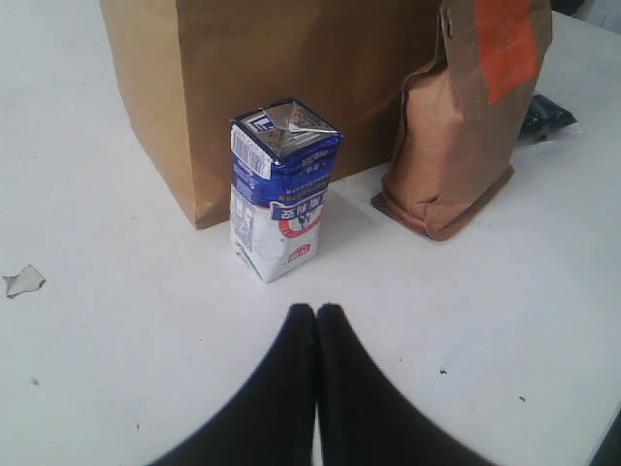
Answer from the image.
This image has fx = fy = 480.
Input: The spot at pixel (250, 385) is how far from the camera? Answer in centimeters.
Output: Somewhere near 8.0 centimeters.
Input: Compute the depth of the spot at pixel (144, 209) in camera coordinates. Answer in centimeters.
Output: 34.6 centimeters.
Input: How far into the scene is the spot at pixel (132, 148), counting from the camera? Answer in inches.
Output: I'd estimate 15.7 inches.
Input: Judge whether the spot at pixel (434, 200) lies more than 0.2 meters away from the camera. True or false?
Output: true
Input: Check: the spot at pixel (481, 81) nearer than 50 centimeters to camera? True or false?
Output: true
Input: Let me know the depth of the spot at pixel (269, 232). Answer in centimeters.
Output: Roughly 27.0 centimeters from the viewpoint.
